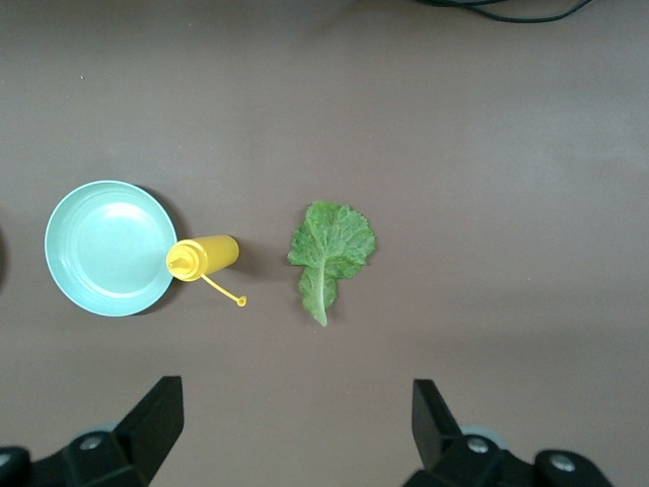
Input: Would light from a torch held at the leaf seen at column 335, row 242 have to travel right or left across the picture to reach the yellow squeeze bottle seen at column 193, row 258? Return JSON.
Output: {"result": "left"}
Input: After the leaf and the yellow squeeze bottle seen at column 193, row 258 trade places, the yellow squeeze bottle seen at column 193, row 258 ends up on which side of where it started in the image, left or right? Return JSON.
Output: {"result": "right"}
